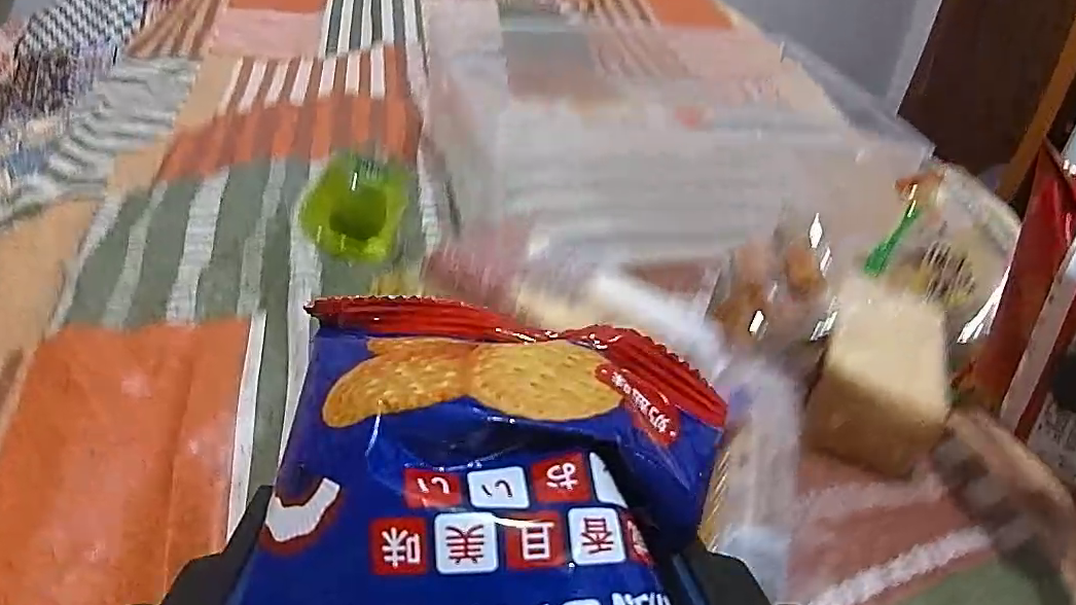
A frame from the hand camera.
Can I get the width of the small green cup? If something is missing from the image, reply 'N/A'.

~5.2 centimetres

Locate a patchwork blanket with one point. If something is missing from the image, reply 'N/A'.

(x=87, y=453)

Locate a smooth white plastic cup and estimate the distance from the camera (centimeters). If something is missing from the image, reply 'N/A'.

N/A

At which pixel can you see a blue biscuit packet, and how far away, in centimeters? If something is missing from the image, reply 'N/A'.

(x=478, y=556), 7.6 centimetres

